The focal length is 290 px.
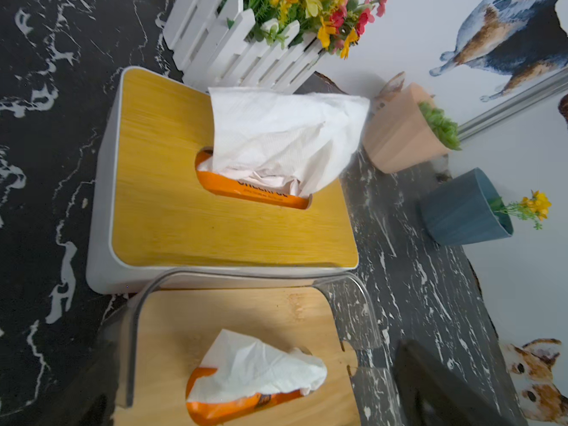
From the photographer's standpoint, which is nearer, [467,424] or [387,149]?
[467,424]

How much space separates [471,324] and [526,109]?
1.667ft

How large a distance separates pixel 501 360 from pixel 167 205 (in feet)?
2.556

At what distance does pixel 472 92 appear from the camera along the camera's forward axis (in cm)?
71.6

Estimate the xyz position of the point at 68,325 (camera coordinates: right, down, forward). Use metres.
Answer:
(-0.146, 0.071, 0.187)

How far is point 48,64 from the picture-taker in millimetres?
229

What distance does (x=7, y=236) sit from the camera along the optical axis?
178 mm

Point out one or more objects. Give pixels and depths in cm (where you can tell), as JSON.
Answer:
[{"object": "white tissue box", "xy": [171, 227], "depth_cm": 15.9}, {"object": "clear tissue box", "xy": [215, 320]}, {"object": "orange pack", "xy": [228, 409], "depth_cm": 15.8}, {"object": "tissue paper", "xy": [260, 365], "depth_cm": 16.3}]

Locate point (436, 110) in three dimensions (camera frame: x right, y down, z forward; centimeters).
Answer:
(26.4, -17.0, 51.4)

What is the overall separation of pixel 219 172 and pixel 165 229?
0.061 metres

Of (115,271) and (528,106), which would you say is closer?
(115,271)

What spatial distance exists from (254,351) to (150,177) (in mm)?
109

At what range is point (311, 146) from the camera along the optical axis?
20.8cm

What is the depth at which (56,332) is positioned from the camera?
0.596ft

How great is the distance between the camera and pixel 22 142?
199mm

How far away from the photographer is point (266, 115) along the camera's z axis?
17.3 cm

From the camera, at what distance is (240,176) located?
21.9cm
